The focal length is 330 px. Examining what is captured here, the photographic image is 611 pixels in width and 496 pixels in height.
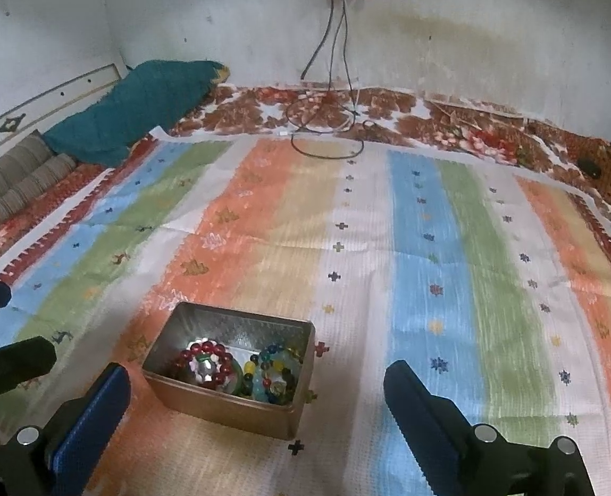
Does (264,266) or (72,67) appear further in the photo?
(72,67)

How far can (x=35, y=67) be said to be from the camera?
27.73 inches

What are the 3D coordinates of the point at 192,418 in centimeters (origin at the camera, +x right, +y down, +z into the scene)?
(-10.6, 16.4, 27.0)

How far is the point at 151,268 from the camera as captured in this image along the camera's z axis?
0.432 meters

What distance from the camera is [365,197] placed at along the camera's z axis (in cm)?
58.5

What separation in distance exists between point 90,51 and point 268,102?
782 mm

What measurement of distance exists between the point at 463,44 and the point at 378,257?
2.912ft

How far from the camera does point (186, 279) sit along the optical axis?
41.8 cm

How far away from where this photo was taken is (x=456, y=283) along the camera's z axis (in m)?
0.416

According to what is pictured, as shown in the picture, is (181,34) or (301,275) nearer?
(301,275)

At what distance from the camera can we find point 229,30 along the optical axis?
3.178ft

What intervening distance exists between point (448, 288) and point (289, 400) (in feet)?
0.840

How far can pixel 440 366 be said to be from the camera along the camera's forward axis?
1.050 feet

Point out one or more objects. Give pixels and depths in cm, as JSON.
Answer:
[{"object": "cloth", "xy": [422, 261], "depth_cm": 44.7}, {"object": "tin", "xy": [231, 404], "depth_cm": 23.5}, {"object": "blanket", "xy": [140, 107], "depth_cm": 83.6}]

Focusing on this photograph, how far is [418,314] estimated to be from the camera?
0.378 meters

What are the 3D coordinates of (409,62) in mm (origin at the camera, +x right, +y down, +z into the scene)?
(359, -612, 920)

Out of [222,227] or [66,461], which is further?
[222,227]

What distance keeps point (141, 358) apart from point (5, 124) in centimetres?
96.2
